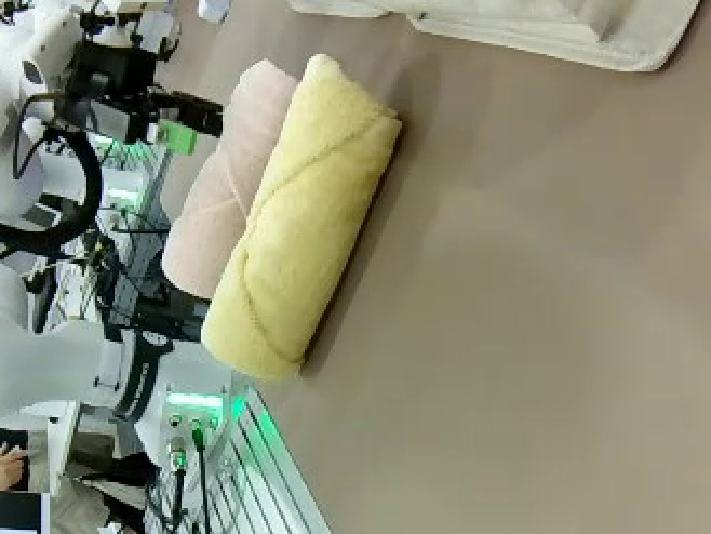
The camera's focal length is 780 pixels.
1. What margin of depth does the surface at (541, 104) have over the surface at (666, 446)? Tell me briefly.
The surface at (541, 104) is 13.7 cm farther back.
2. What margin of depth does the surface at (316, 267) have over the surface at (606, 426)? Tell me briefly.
The surface at (316, 267) is 22.8 cm farther back.
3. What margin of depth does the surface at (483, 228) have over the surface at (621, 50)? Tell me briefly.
The surface at (483, 228) is 8.6 cm farther back.
